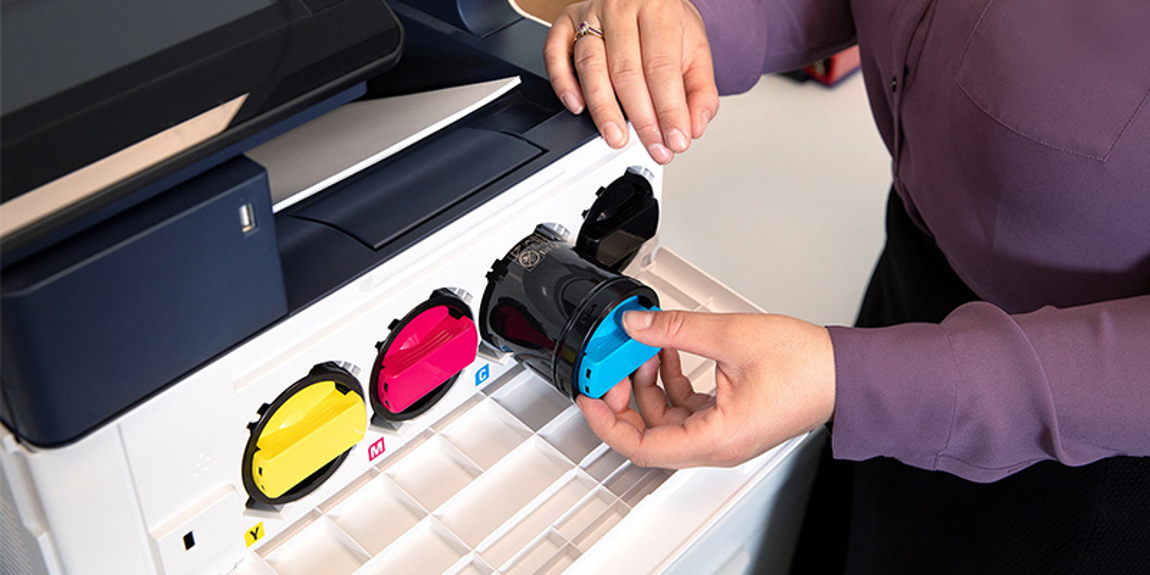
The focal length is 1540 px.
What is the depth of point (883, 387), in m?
1.00
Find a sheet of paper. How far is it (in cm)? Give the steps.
Pixel: (362, 137)
Edge pixels: (268, 174), (518, 79)
Size in the image = √((518 − 268)² + (174 − 79)²) = 267 px
True size ≈ 17.7 cm
Distance = focal length × true size / size in the image = 1540 × 17.7 / 267 = 102.1 cm
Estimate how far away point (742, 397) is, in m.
1.00
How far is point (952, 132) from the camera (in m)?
1.12
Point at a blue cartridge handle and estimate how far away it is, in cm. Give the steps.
Pixel: (613, 352)
Edge pixels: (588, 396), (637, 296)
Size in the image = √((637 − 588)² + (396 − 296)²) = 111 px
True size ≈ 7.2 cm
Distance = focal length × true size / size in the image = 1540 × 7.2 / 111 = 99.9 cm
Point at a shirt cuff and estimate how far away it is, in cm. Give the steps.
Pixel: (893, 393)
Edge pixels: (891, 327), (896, 457)
Size in the image = √((896 − 891)² + (457 − 327)²) = 130 px
True size ≈ 8.6 cm
Distance = focal length × true size / size in the image = 1540 × 8.6 / 130 = 101.9 cm
